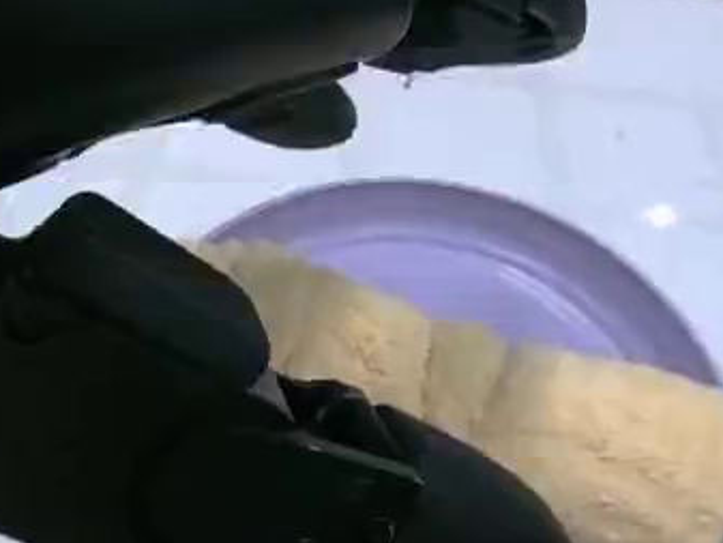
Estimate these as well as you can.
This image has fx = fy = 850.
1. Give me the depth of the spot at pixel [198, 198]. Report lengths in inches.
About 14 inches from the camera.
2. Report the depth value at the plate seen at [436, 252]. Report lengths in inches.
Around 14 inches.
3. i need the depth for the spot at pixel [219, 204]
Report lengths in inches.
14 inches or so.
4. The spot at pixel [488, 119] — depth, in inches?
The camera is 17 inches from the spot at pixel [488, 119].
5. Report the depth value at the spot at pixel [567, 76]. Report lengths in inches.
It's about 18 inches away.
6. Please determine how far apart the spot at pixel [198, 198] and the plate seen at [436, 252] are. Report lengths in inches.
roughly 4 inches
